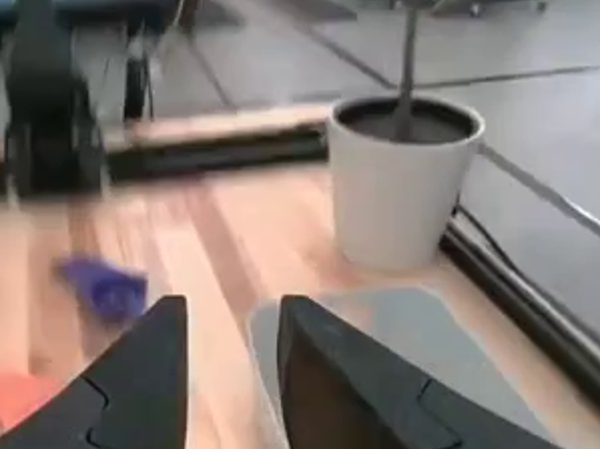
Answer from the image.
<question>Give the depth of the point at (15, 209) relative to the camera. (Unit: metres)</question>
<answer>About 0.705m</answer>
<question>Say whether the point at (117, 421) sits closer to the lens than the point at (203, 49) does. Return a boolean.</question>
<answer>True</answer>
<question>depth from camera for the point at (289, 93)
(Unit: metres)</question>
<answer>About 3.216m</answer>
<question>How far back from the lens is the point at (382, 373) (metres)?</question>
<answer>About 0.081m</answer>
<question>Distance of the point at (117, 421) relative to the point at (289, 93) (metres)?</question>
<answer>About 3.220m</answer>
